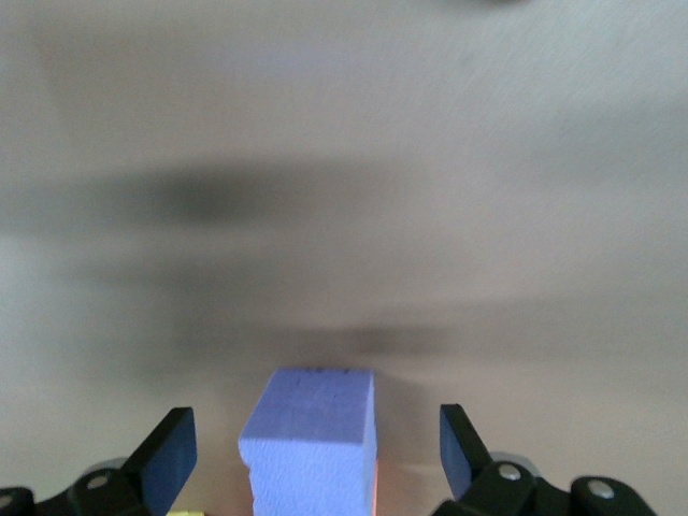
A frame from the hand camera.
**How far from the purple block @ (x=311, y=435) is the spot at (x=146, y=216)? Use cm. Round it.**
Straight-line distance, the spot at (x=146, y=216) to the purple block @ (x=311, y=435): 14 centimetres.

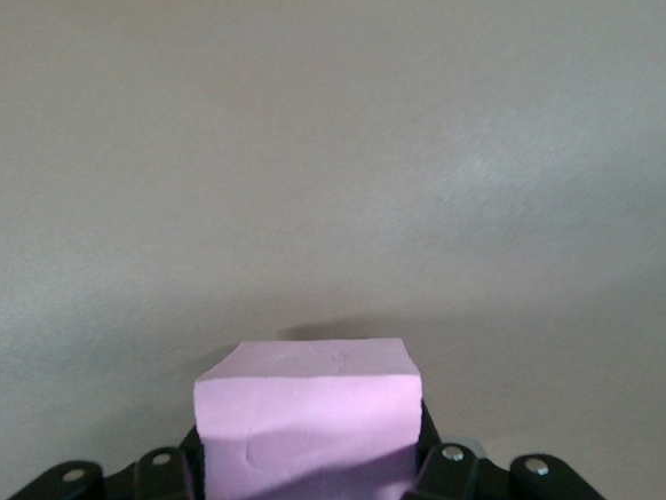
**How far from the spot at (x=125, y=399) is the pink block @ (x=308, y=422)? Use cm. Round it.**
Straight-line distance, the pink block @ (x=308, y=422) to the spot at (x=125, y=399): 12 centimetres.

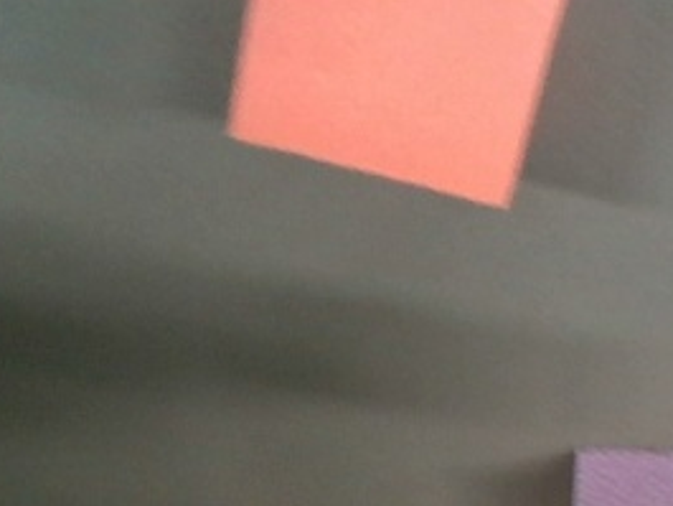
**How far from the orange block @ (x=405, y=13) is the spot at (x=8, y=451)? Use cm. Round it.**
Straight-line distance, the spot at (x=8, y=451) to the orange block @ (x=405, y=13): 20 centimetres.

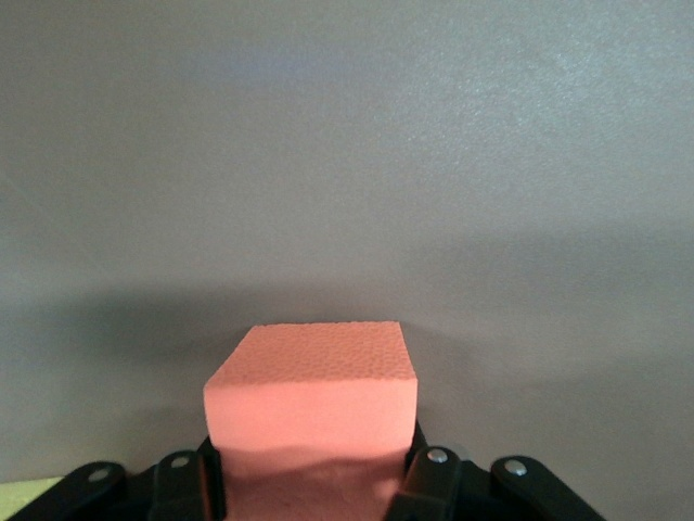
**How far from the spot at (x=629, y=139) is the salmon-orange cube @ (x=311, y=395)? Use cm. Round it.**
Straight-line distance, the salmon-orange cube @ (x=311, y=395) to the spot at (x=629, y=139): 15 centimetres.

